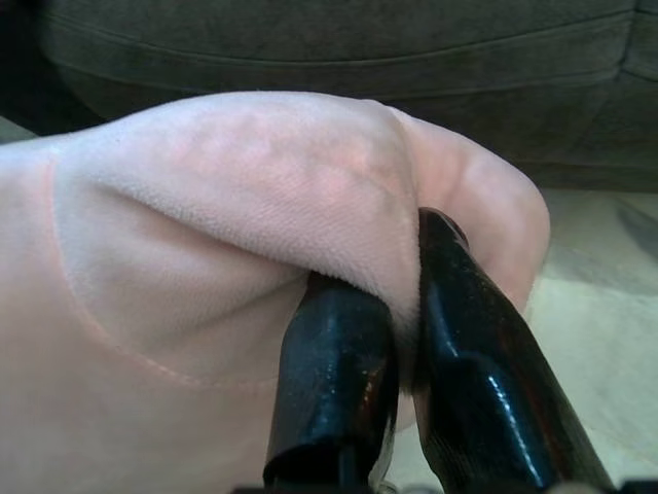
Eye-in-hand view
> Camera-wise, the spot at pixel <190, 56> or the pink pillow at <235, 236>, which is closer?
The pink pillow at <235, 236>.
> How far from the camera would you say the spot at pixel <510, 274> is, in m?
0.104 meters.
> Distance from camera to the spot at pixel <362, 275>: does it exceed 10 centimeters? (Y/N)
N.
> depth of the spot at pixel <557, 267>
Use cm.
60.4 centimeters.
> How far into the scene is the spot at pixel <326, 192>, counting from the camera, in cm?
6.6 centimeters.
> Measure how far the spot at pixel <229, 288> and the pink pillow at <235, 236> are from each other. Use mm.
13 millimeters.
